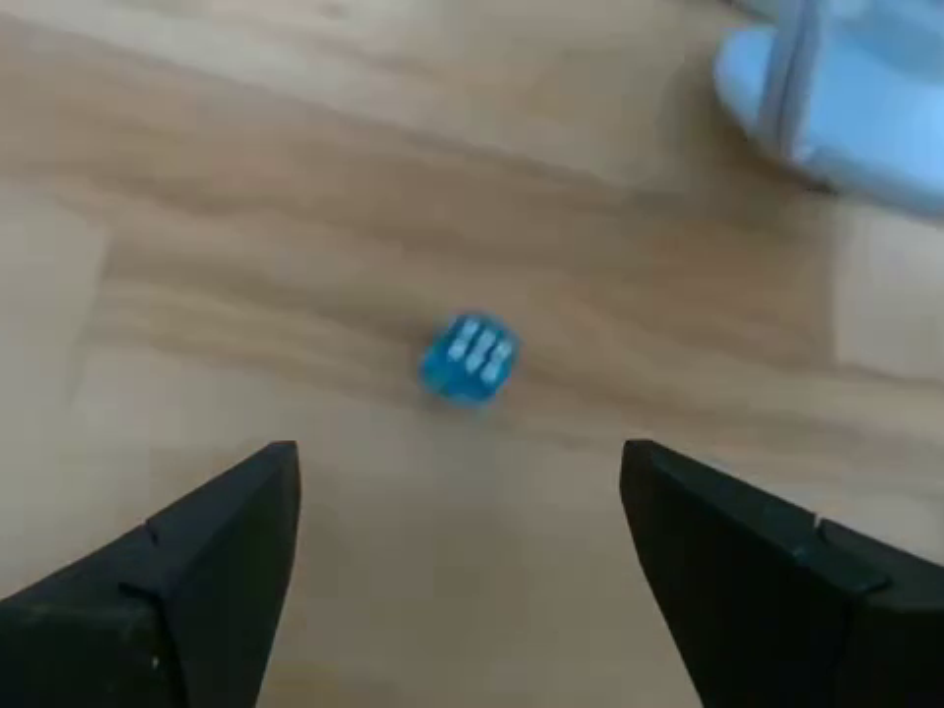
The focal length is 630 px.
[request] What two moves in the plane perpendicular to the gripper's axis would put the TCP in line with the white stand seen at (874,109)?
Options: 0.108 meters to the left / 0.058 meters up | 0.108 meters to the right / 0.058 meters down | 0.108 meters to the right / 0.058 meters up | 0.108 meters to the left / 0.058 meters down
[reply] 0.108 meters to the right / 0.058 meters up
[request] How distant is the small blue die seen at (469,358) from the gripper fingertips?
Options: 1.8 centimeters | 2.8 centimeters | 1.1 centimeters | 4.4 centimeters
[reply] 2.8 centimeters
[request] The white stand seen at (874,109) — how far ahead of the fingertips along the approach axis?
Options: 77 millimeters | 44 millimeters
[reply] 77 millimeters
